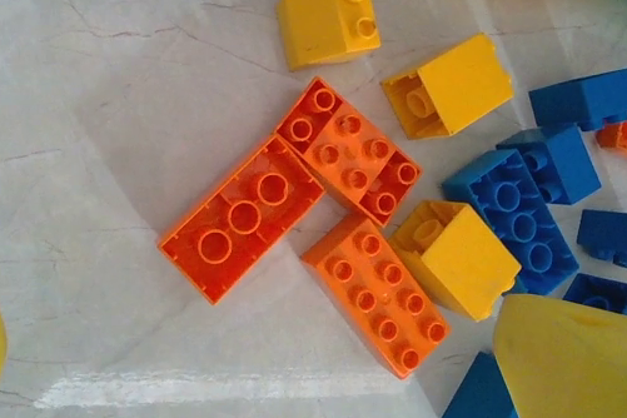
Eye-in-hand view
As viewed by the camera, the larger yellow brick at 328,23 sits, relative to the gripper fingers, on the right.
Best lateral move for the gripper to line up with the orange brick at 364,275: right.
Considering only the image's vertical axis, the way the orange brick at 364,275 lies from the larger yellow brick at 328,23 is down.
